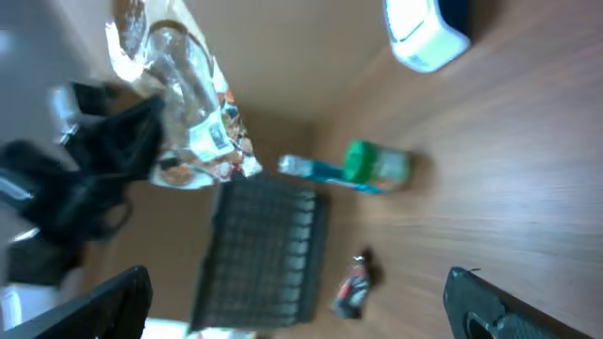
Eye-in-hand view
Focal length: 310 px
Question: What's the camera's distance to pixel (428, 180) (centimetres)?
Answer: 41.3

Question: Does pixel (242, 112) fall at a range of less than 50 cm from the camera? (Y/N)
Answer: N

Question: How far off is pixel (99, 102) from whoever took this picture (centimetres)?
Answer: 37.9

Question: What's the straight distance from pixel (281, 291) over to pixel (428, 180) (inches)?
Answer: 18.3

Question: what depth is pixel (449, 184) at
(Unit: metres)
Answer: 0.368

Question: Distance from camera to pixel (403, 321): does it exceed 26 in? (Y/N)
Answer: N

